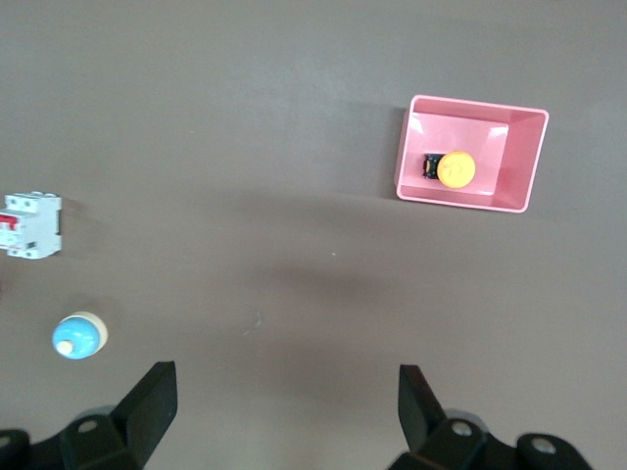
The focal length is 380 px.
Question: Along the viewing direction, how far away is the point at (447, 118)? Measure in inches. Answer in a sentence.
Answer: Seen from the camera, the point at (447, 118) lies at a depth of 18.0 inches.

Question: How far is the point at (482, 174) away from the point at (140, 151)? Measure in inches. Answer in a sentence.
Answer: The estimated distance from the point at (140, 151) to the point at (482, 174) is 17.0 inches.

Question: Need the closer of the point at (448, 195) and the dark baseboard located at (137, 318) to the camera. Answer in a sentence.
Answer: This photo doesn't show any dark baseboard.

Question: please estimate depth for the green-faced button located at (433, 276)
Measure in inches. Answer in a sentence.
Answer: I can't tell, because I don't see any green-faced button.

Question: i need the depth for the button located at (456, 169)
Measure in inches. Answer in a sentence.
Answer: The button located at (456, 169) has a depth from the camera of 15.5 inches.

